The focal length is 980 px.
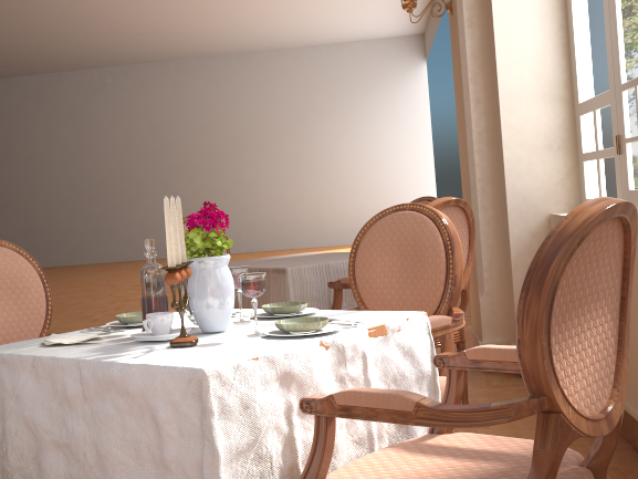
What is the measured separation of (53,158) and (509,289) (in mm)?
16248

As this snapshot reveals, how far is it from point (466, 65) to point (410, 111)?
47.3 ft

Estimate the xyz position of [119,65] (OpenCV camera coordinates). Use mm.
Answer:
(-4064, -3551, 19728)

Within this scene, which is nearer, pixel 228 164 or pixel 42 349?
pixel 42 349

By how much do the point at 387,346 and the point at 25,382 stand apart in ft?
2.65

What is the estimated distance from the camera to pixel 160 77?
1969cm

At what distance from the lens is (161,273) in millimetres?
2270

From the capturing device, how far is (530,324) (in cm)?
161

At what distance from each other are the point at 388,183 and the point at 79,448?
17682 mm

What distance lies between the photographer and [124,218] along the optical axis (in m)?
19.9

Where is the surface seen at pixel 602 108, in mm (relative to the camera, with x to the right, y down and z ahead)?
(1213, -563, 4350)

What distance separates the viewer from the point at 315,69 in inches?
767

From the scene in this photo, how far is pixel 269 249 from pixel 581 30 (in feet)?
50.2

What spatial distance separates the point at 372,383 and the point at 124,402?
1.83ft

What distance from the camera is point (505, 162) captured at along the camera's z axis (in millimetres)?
4932

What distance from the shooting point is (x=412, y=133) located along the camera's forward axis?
63.7ft

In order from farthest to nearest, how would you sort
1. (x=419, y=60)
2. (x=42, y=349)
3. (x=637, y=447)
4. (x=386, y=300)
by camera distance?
1. (x=419, y=60)
2. (x=637, y=447)
3. (x=386, y=300)
4. (x=42, y=349)

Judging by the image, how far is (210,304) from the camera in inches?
86.9

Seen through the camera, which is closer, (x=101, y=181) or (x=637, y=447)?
(x=637, y=447)

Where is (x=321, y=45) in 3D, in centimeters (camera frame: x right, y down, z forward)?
(4, -384, 1947)

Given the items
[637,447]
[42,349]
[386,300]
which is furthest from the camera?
[637,447]

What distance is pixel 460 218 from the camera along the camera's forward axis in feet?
13.7

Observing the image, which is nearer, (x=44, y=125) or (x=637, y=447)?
(x=637, y=447)
